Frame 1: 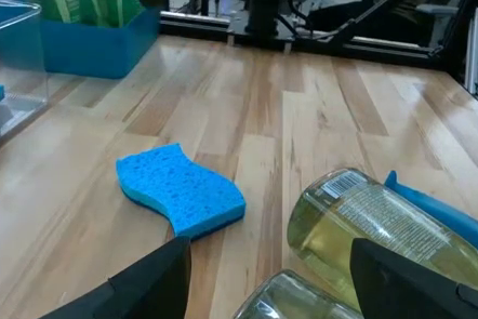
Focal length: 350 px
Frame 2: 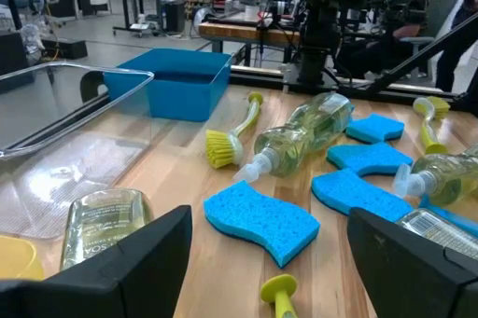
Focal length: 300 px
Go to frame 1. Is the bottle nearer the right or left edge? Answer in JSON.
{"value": "right"}

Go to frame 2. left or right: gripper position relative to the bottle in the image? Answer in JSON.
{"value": "right"}

